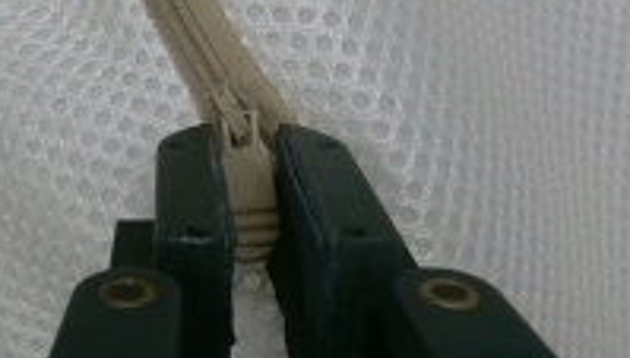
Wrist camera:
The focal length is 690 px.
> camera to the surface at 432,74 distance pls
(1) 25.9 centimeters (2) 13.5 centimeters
(2)
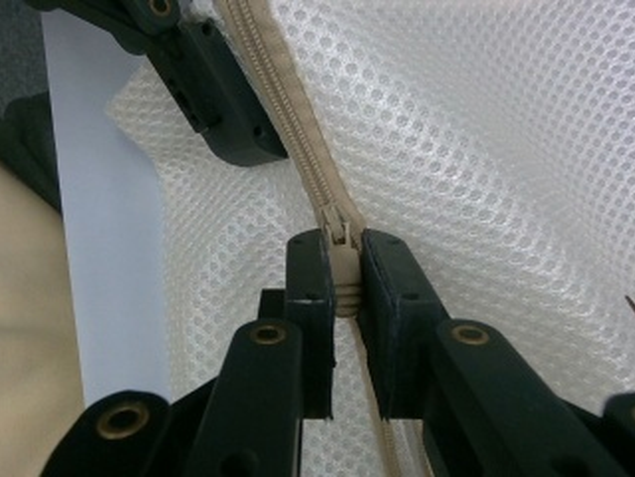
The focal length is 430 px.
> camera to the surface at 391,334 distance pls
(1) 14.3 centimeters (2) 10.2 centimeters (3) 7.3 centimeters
(3)
